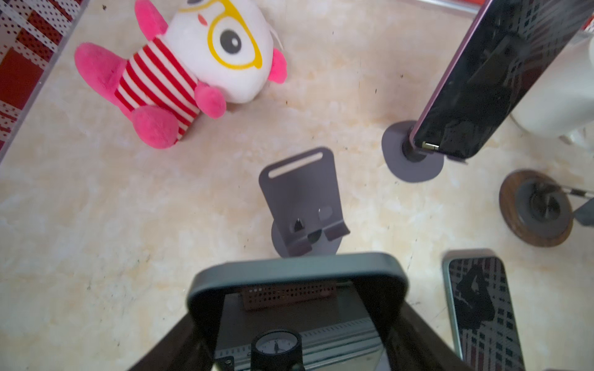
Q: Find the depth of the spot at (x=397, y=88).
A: 30.3 cm
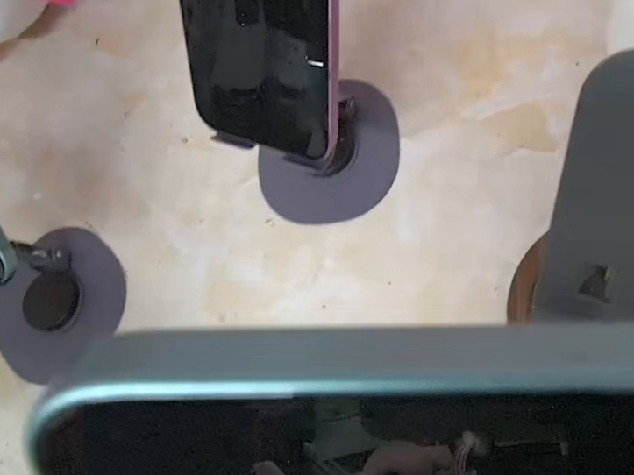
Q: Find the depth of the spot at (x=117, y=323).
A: 35.1 cm
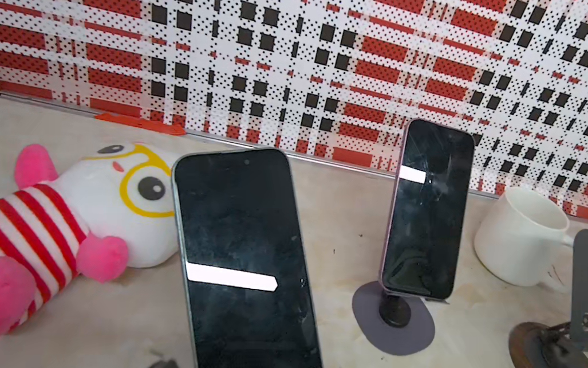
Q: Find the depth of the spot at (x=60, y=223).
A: 32.5 cm
